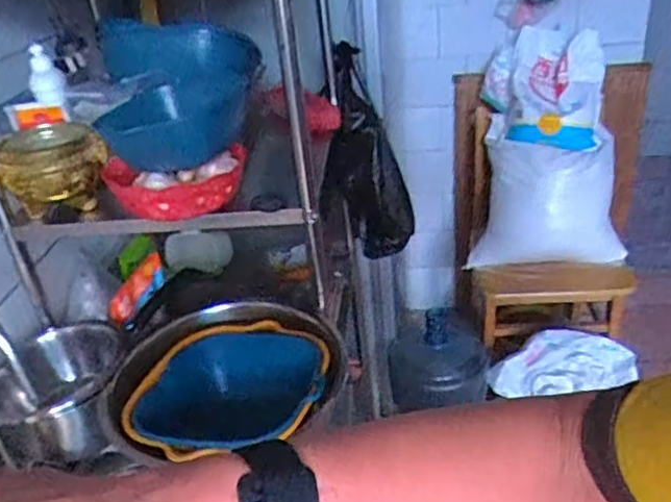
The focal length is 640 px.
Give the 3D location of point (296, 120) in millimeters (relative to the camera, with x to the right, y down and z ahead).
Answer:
(-46, -154, 749)

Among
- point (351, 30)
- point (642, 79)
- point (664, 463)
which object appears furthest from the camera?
point (642, 79)

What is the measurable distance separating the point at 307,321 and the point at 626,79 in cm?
148.6

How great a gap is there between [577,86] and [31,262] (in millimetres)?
1391

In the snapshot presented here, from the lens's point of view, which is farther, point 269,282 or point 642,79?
point 642,79

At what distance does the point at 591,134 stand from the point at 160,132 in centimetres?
120.2

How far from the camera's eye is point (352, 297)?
1443 mm

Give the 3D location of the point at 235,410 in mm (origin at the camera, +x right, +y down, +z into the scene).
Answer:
(-130, 209, 832)

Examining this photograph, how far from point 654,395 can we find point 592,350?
142.9 centimetres

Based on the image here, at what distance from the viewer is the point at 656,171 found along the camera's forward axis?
2151 mm

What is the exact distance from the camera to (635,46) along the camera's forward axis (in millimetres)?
1921

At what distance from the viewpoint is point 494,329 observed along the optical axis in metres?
1.754

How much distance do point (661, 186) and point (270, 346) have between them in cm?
180.1

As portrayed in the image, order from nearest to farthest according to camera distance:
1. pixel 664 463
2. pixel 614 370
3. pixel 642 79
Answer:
pixel 664 463, pixel 614 370, pixel 642 79

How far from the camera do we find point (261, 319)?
0.885 m

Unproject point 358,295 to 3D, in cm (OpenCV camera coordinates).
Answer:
(5.3, 10.1, 144.7)

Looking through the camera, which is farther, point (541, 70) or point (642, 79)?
point (642, 79)

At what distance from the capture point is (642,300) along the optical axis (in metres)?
2.094

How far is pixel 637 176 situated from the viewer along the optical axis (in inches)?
80.63

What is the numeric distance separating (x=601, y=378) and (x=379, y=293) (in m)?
0.647

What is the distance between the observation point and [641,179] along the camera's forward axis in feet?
6.810

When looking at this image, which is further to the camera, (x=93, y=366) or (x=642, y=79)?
(x=642, y=79)

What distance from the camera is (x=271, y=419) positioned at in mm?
819
